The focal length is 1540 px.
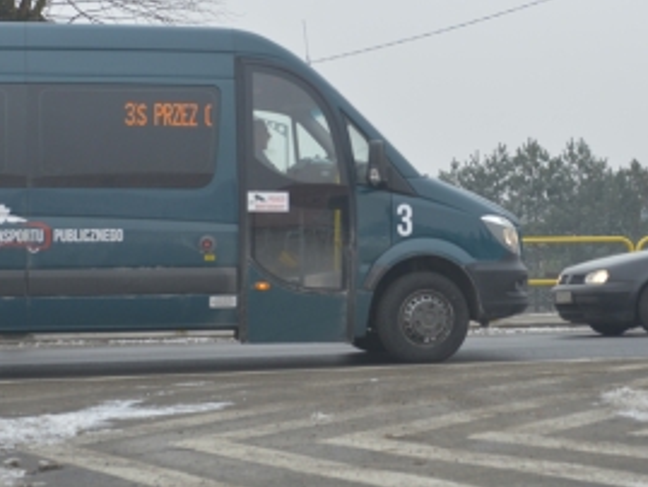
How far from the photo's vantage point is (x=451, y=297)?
41.2ft

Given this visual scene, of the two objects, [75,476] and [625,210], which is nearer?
[75,476]

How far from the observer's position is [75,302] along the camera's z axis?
1196cm

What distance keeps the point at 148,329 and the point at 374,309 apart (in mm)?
1825

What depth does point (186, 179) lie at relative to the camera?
12.2 metres

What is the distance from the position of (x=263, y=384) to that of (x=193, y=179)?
2269 millimetres

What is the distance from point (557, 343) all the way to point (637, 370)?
4121mm

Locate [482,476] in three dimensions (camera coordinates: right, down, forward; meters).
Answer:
(0.71, 1.04, 6.87)

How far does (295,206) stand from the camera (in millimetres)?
12334

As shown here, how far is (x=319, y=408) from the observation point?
9.22 metres

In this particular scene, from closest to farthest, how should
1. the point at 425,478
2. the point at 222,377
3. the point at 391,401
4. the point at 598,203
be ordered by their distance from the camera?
the point at 425,478
the point at 391,401
the point at 222,377
the point at 598,203

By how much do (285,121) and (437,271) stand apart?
175cm

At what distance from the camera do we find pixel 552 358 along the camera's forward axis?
12730 mm

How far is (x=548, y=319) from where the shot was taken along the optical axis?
2108 centimetres

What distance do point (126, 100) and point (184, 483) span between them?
5990 mm

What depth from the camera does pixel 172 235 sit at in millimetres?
12091

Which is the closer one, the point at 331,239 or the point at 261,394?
the point at 261,394

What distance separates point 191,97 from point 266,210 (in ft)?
3.56

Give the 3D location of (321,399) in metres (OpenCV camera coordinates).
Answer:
(-0.01, 0.98, 9.69)

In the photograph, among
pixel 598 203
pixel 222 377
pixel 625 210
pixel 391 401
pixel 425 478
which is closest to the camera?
pixel 425 478

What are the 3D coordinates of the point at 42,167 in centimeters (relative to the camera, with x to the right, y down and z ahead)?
(-219, -59, 1211)

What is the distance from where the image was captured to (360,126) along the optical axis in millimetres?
12547

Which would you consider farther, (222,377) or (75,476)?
(222,377)
